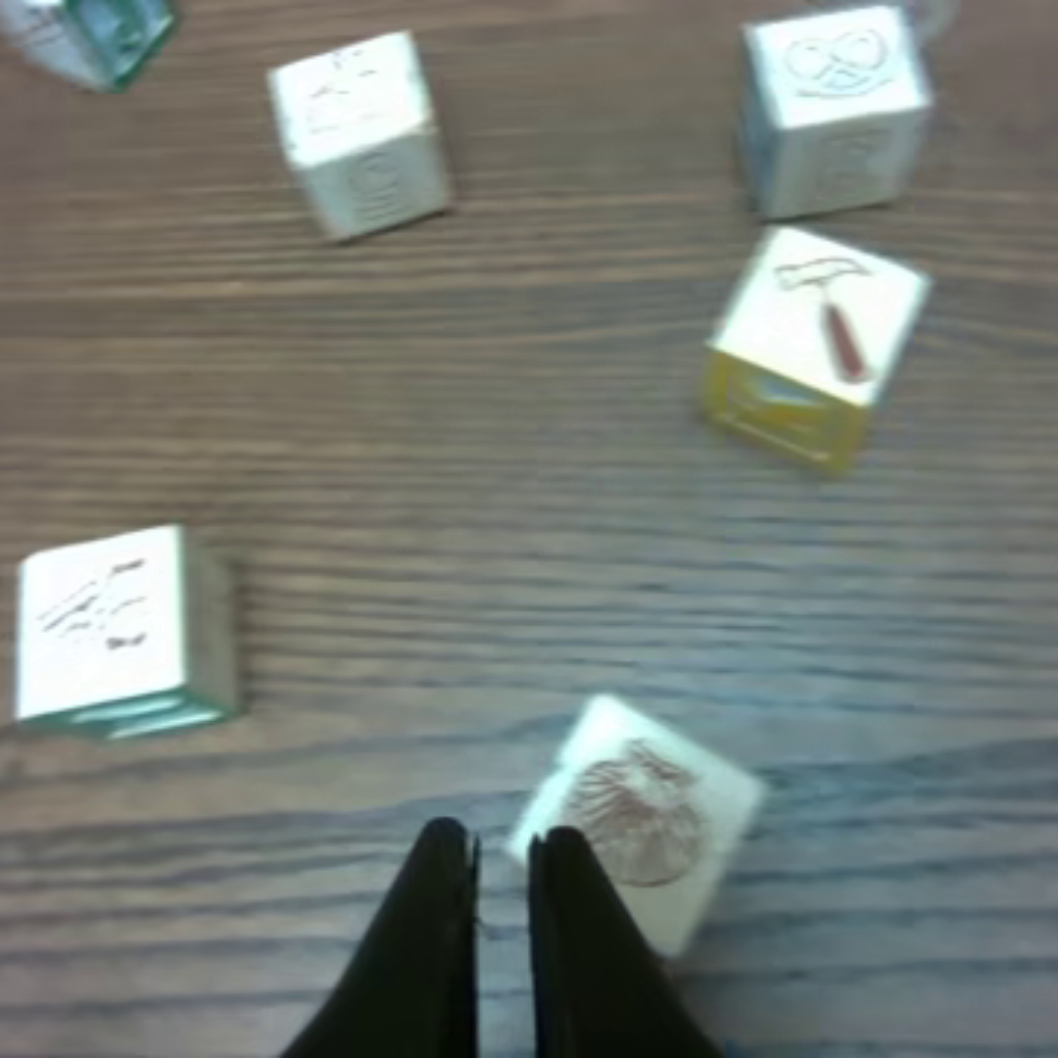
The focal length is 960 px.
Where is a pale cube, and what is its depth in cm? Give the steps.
Pixel: (357, 127)
Opposite edges: (286, 161), (433, 118)
Span in the image = √((433 − 286)² + (161 − 118)²) = 153 px
Real span ≈ 3.2 cm
Depth = focal length × real span / span in the image = 960 × 3.2 / 153 = 20.1 cm
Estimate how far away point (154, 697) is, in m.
0.165
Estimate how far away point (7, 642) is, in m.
0.201
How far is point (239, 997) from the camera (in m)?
0.171
